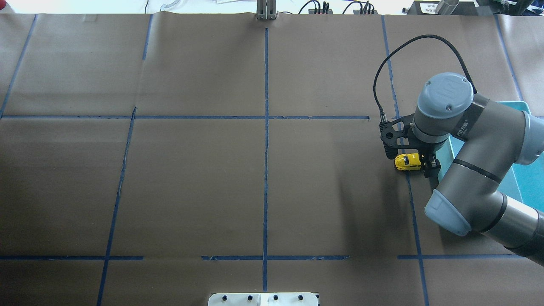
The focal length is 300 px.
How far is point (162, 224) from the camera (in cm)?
78.5
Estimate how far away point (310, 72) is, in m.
0.955
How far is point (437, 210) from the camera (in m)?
0.489
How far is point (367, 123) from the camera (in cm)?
89.4
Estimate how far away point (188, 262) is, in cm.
75.2
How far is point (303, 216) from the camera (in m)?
0.794
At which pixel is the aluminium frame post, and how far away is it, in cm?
(265, 9), 99.3 cm
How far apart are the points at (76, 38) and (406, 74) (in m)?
1.091
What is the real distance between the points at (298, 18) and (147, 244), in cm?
85.4
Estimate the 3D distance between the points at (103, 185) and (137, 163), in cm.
10.6
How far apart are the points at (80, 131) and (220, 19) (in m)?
0.574
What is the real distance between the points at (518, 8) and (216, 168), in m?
1.282
